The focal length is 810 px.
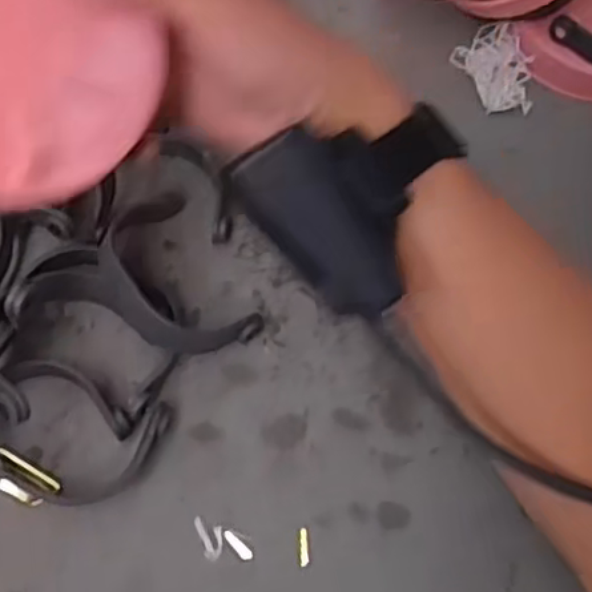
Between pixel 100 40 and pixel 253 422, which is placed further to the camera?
pixel 253 422

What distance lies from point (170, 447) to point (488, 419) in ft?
0.412

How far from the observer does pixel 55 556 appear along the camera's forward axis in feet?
1.034

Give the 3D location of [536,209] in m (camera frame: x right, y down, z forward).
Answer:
(0.122, -0.044, 0.410)

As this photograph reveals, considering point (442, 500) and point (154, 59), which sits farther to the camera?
point (442, 500)

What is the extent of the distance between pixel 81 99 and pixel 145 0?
0.126ft

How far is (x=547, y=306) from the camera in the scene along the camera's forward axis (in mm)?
292

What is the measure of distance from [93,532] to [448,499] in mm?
140

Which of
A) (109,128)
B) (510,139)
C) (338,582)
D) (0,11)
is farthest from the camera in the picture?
(510,139)

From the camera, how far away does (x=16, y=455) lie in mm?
324

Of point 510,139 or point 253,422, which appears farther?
point 510,139

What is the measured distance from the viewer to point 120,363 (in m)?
0.342

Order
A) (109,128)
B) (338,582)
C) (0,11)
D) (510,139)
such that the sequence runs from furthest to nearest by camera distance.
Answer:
(510,139) > (338,582) > (109,128) > (0,11)

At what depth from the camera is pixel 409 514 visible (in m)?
0.333

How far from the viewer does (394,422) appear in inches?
13.71

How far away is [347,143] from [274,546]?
158mm

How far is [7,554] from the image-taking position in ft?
1.023

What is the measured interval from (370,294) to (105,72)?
0.377 feet

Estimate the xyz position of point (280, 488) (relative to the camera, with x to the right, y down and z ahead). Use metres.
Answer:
(-0.006, 0.076, 0.332)

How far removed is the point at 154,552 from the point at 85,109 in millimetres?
169

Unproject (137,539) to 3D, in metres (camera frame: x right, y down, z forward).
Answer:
(-0.061, 0.092, 0.321)

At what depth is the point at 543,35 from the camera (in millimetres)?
408

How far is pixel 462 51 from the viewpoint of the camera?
427 mm
